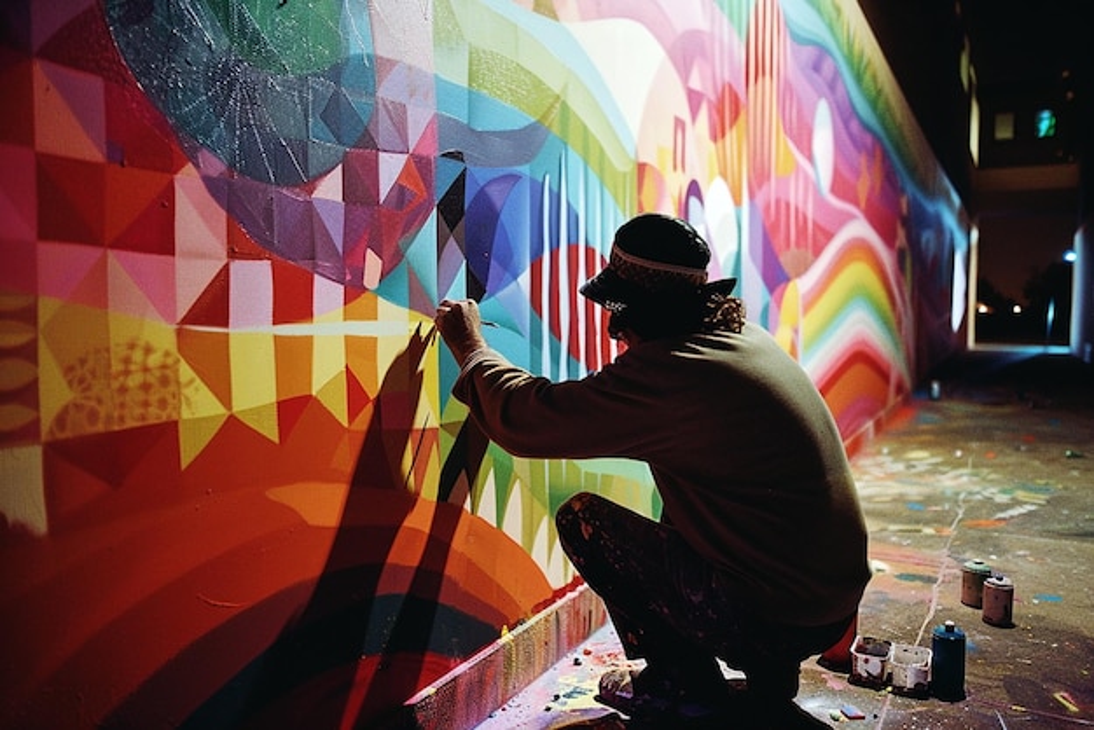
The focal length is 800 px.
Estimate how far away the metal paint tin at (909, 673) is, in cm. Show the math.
Opposite edges: (910, 644), (910, 696)
Real span ≈ 17.9 cm
Apparent span = 696 - 644 = 52 px
Distance from the camera = focal length × real span / apparent span = 800 × 17.9 / 52 = 275.4 cm
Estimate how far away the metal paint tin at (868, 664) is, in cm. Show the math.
Opposite edges: (869, 636), (869, 686)
Real span ≈ 18.0 cm
Apparent span = 686 - 636 = 50 px
Distance from the camera = focal length × real span / apparent span = 800 × 18.0 / 50 = 288.0 cm
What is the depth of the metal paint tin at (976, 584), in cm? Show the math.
Opposite edges: (979, 560), (965, 606)
Real span ≈ 21.7 cm
Apparent span = √((979 - 965)² + (606 - 560)²) = 48 px
Distance from the camera = focal length × real span / apparent span = 800 × 21.7 / 48 = 361.7 cm
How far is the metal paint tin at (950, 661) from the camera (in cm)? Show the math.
Opposite edges: (949, 621), (947, 701)
Real span ≈ 27.7 cm
Apparent span = √((949 - 947)² + (701 - 621)²) = 80 px
Distance from the camera = focal length × real span / apparent span = 800 × 27.7 / 80 = 277.0 cm
